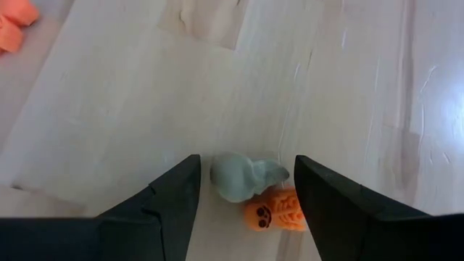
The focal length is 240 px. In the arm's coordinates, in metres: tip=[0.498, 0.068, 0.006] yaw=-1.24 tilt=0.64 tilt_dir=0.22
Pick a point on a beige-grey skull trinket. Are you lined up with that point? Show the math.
Beige-grey skull trinket: pixel (245, 177)
Where the gripper would land, going straight down: (253, 169)
Error right in the picture ~ -0.005 m
Error up in the picture ~ -0.005 m
Picture right, in the arm's axes = (cos(yaw), sin(yaw)) = (cos(-1.24), sin(-1.24)) = (0.325, -0.946)
Picture up, in the arm's axes = (-sin(yaw), cos(yaw)) = (0.946, 0.325)
Move = error right * picture right + error up * picture up = -0.005 * (0.325, -0.946) + (-0.005) * (0.946, 0.325) = (-0.006, 0.003) m
Target = tip + move = (0.498, 0.068) + (-0.006, 0.003) = (0.492, 0.071) m
Distance to move = sqrt((-0.006)**2 + 0.003**2) = 0.007 m
Lined up (within 0.02 m)? 0.007 < 0.02, so yes
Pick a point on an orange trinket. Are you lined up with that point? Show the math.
Orange trinket: pixel (279, 211)
Where the gripper would land, going straight down: (253, 169)
Error right in the picture ~ 0.011 m
Error up in the picture ~ -0.018 m
Picture right, in the arm's axes = (cos(yaw), sin(yaw)) = (cos(-1.24), sin(-1.24)) = (0.325, -0.946)
Picture up, in the arm's axes = (-sin(yaw), cos(yaw)) = (0.946, 0.325)
Move = error right * picture right + error up * picture up = 0.011 * (0.325, -0.946) + (-0.018) * (0.946, 0.325) = (-0.013, -0.016) m
Target = tip + move = (0.498, 0.068) + (-0.013, -0.016) = (0.485, 0.052) m
Distance to move = sqrt((-0.013)**2 + (-0.016)**2) = 0.021 m
Lined up (within 0.02 m)? 0.021 >= 0.02, so no
